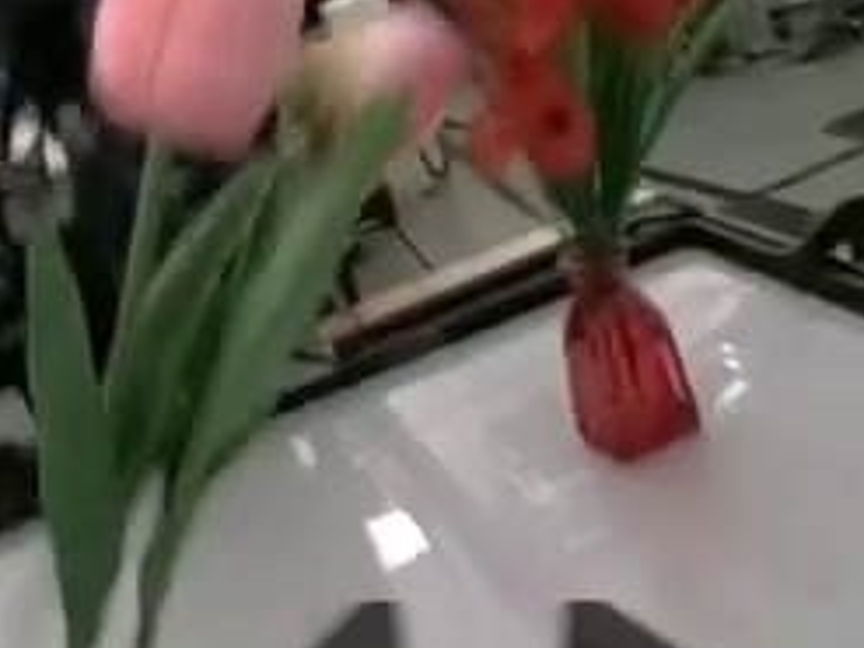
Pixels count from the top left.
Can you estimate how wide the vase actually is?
From the image, the width of the vase is estimated at 0.058 metres.
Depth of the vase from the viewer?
Looking through the camera, the vase is about 0.613 metres away.
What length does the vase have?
In real life, the vase is about 0.118 metres long.
